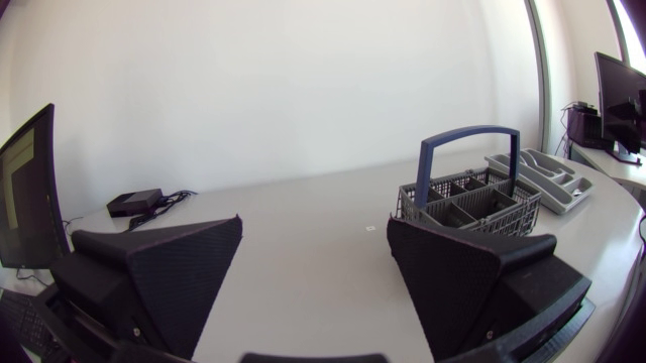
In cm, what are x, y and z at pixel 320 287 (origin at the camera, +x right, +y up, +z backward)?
(1.1, -19.0, -31.7)

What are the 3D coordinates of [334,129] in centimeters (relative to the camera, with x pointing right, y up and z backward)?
(7.3, 12.2, -78.6)

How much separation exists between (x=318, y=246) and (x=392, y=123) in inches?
22.21

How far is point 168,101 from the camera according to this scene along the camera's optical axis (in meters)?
0.695

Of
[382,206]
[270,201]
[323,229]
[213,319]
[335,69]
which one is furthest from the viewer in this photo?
[335,69]

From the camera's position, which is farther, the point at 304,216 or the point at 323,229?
the point at 304,216

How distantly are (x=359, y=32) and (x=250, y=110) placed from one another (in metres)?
0.471

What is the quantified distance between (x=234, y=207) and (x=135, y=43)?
2.528 feet

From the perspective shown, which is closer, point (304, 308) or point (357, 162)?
point (304, 308)

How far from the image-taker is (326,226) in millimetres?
488

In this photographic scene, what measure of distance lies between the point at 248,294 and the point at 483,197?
1.347 ft

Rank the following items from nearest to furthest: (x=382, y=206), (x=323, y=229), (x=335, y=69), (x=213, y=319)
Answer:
1. (x=213, y=319)
2. (x=323, y=229)
3. (x=382, y=206)
4. (x=335, y=69)

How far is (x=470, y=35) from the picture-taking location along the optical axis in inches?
28.51

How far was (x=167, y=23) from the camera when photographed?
1.988ft

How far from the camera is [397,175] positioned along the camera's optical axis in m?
0.707

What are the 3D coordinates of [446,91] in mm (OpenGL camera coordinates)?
(543, 300, -787)

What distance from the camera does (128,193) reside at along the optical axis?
762 mm

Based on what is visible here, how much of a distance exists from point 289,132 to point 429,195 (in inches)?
21.15

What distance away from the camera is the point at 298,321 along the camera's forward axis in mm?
257

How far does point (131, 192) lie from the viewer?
763 mm

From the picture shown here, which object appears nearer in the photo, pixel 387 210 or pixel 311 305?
pixel 311 305

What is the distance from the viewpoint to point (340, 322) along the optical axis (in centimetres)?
24.7

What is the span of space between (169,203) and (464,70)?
1.292 metres
